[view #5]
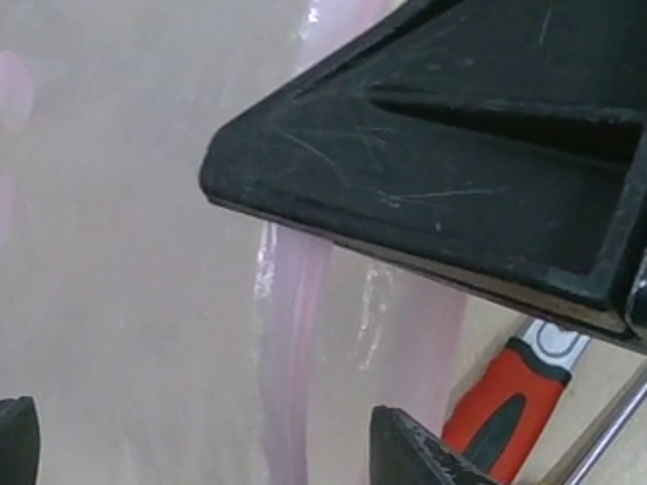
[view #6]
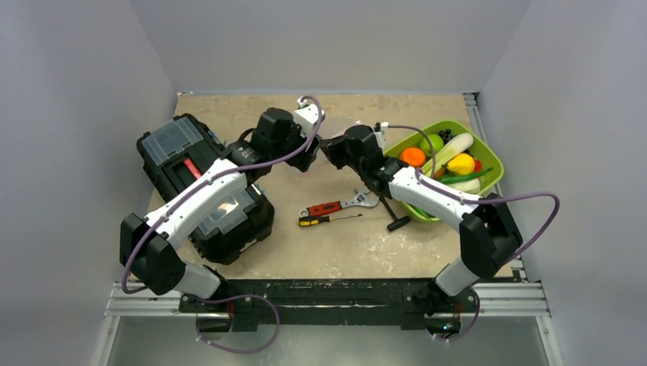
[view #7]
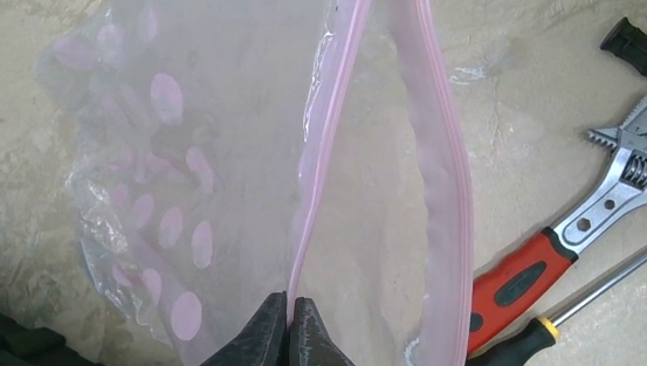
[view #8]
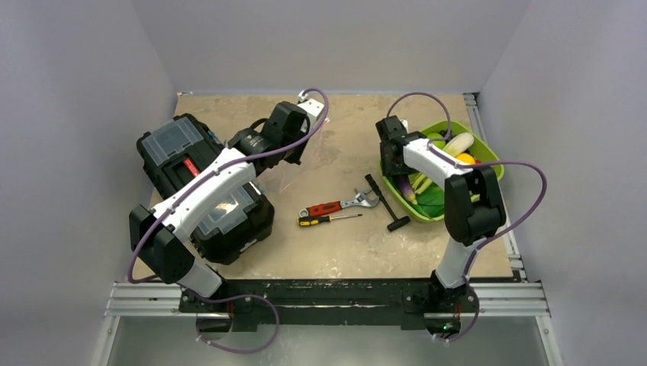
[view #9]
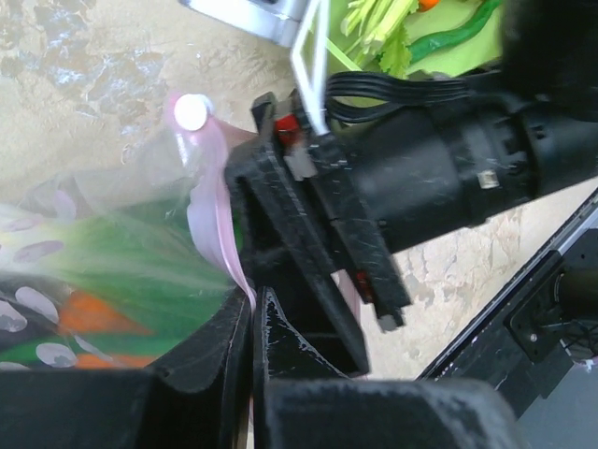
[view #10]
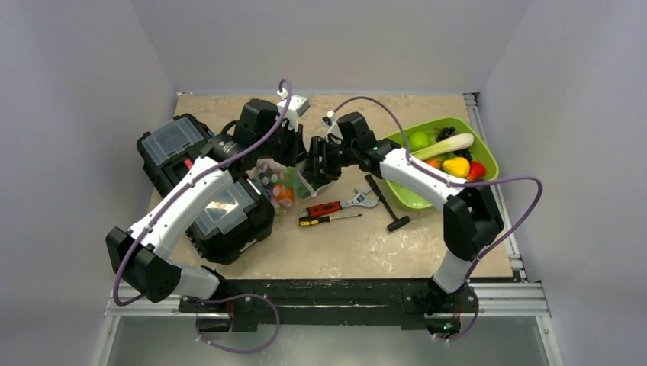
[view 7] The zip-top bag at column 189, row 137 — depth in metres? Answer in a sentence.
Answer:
The camera is separated from the zip-top bag at column 189, row 137 by 0.368m.
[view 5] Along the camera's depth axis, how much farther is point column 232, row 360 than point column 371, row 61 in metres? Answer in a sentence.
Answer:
Compared with point column 371, row 61, point column 232, row 360 is farther from the lens by 0.205m.
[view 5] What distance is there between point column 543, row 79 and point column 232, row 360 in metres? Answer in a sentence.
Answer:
The direct distance between point column 543, row 79 and point column 232, row 360 works out to 0.244m.
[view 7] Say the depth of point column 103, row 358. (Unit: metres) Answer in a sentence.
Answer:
From where the picture was taken, point column 103, row 358 is about 0.384m away.
